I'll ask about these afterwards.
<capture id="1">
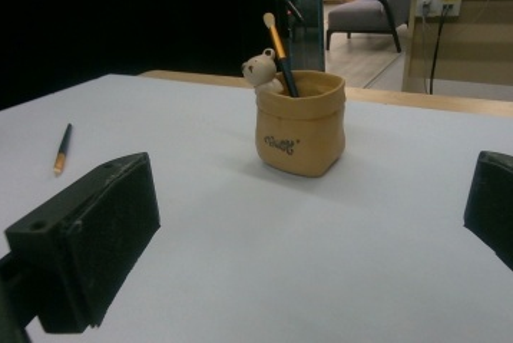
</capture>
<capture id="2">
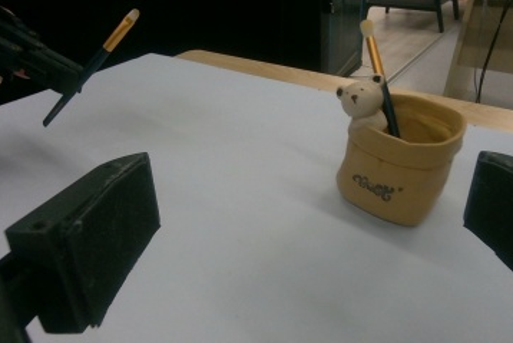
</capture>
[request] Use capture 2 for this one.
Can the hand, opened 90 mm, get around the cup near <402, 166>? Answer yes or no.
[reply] yes
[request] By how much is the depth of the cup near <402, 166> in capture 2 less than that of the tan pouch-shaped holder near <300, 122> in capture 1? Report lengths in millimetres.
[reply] 48 mm
